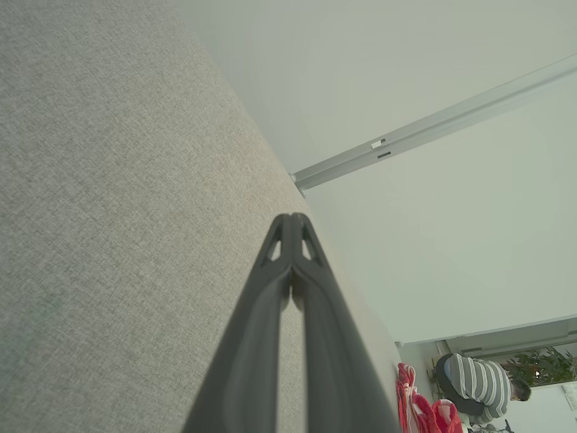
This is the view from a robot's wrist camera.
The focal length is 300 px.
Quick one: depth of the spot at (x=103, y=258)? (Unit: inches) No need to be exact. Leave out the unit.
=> 6
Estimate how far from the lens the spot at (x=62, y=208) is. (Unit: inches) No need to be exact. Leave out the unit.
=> 6
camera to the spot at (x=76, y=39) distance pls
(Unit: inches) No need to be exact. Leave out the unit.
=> 7
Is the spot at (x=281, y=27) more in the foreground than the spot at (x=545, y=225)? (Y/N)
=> Y
